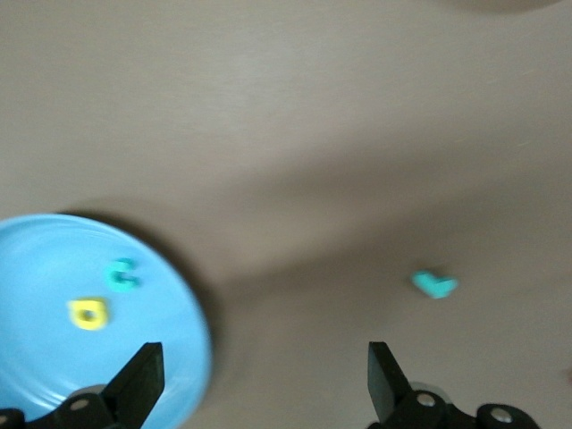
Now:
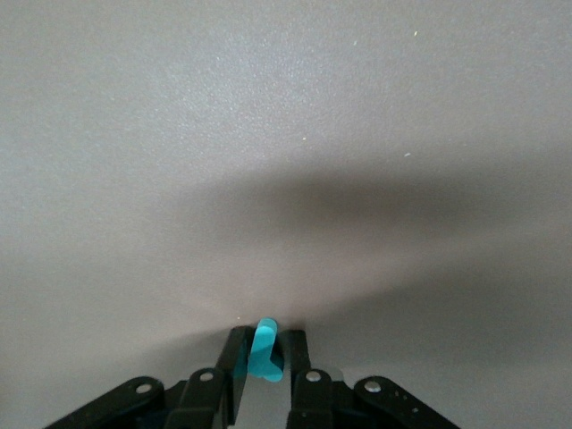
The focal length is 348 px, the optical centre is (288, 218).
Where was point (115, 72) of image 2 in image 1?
[348, 107]
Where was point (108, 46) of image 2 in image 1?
[344, 91]
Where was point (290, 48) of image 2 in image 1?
[459, 82]
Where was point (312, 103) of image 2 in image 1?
[473, 114]
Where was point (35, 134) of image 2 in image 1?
[294, 150]
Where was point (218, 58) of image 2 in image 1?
[415, 92]
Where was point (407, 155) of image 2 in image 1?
[532, 139]
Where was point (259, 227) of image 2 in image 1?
[440, 194]
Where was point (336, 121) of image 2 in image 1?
[488, 123]
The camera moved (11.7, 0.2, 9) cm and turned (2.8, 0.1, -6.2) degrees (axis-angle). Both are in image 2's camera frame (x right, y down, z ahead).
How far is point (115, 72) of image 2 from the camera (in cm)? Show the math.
Same point in image 1: (348, 107)
Lens distortion: small
Without the rotation = (348, 107) rotated by (-2.8, -0.1, 6.2) degrees = (357, 132)
Shift in x = 357 - 115 = 242 px
Pixels from centre = 357 - 288 = 69 px
Depth = (focal length * move right - pixels from centre * move ahead) / shift = (348 * 11.7 - 69 * 9) / 242 = (4071.6 - 621) / 242 = 3450.6 / 242 = 14.3 cm
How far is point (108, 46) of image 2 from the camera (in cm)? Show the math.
Same point in image 1: (344, 91)
Lens distortion: small
Without the rotation = (344, 91) rotated by (-2.8, -0.1, 6.2) degrees = (355, 117)
Shift in x = 355 - 108 = 247 px
Pixels from centre = 355 - 288 = 67 px
Depth = (focal length * move right - pixels from centre * move ahead) / shift = (348 * 11.7 - 67 * 9) / 247 = (4071.6 - 603) / 247 = 3468.6 / 247 = 14.0 cm
